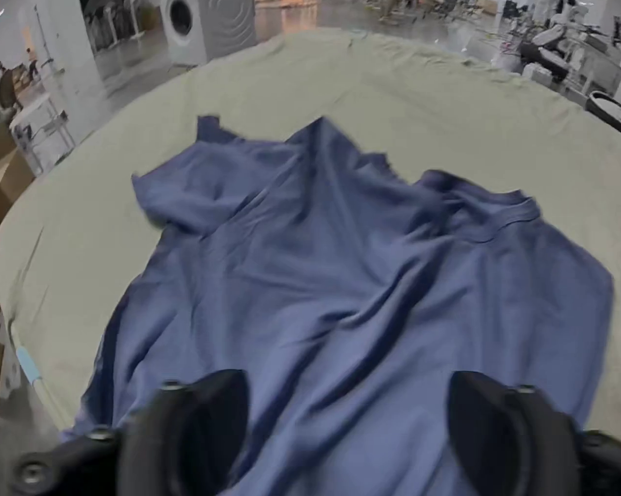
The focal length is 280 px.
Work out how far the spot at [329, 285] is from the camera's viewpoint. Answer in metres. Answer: approx. 0.208 metres
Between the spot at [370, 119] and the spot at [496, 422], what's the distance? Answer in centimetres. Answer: approx. 40.7 centimetres
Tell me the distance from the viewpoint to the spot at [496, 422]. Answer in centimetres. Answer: approx. 5.7 centimetres
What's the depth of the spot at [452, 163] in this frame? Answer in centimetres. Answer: approx. 31.7 centimetres
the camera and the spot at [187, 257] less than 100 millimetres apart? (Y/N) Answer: N
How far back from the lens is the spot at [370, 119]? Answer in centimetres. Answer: approx. 38.1 centimetres
